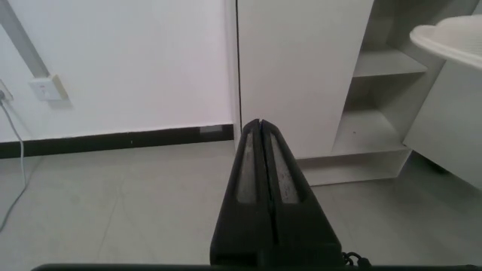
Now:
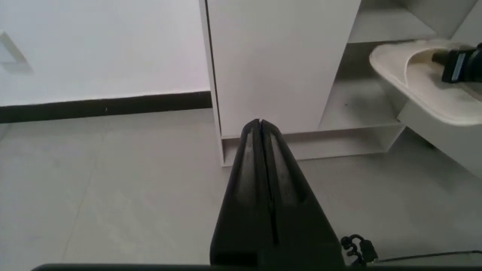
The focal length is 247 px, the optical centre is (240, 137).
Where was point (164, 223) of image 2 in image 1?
[188, 246]
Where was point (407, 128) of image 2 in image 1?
[413, 152]
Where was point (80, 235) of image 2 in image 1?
[107, 259]
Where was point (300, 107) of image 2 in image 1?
[315, 133]
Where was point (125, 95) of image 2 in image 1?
[151, 128]
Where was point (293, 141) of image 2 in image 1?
[307, 167]
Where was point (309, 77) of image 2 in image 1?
[322, 105]
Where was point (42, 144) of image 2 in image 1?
[72, 174]
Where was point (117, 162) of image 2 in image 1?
[142, 190]
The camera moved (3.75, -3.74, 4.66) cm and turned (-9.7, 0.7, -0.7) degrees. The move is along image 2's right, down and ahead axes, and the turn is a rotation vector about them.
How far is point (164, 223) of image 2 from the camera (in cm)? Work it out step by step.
Same point in image 1: (188, 246)
Lens distortion: small
Corrected for the turn = (188, 246) rotated by (9.7, -0.7, 0.7) degrees = (187, 199)
Disparity in y = 199 - 223 = -24 px
Pixels from centre = 199 - 137 = 62 px
Depth = (focal length × move down - pixels from centre × move ahead) / disparity = (247 × (-3.74) - 62 × 4.66) / (-24) = (-923.78 - 288.92) / (-24) = -1212.7 / (-24) = 50.5 cm
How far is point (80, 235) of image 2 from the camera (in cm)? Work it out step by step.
Same point in image 1: (107, 259)
Lens distortion: small
Corrected for the turn = (107, 259) rotated by (9.7, -0.7, 0.7) degrees = (111, 210)
Disparity in x = 111 - 80 = 31 px
Pixels from centre = 111 - 240 = -129 px
Depth = (focal length × move right - pixels from centre × move ahead) / disparity = (247 × 3.75 - (-129) × 4.66) / 31 = (926.25 - (-601.14)) / 31 = 1527.39 / 31 = 49.3 cm
